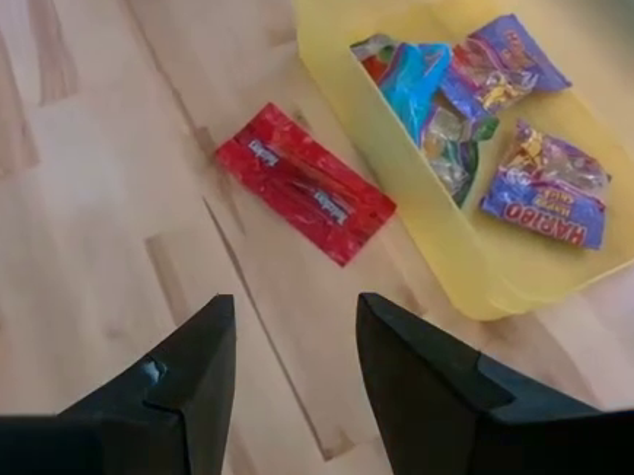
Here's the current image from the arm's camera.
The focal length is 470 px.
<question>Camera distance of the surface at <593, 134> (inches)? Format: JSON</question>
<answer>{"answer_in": 13.5}</answer>
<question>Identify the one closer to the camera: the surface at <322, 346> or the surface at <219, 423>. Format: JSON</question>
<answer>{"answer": "surface at <219, 423>"}</answer>
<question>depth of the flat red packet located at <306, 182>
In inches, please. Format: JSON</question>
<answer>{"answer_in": 11.7}</answer>
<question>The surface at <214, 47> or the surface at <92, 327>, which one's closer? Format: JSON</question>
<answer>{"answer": "surface at <92, 327>"}</answer>
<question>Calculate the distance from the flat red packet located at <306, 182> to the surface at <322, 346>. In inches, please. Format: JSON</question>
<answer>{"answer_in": 3.9}</answer>
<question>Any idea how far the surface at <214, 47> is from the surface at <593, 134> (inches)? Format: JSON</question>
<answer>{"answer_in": 10.7}</answer>
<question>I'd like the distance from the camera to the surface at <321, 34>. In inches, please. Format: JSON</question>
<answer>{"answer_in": 11.7}</answer>
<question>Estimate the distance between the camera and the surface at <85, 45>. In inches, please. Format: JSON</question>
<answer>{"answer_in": 13.3}</answer>
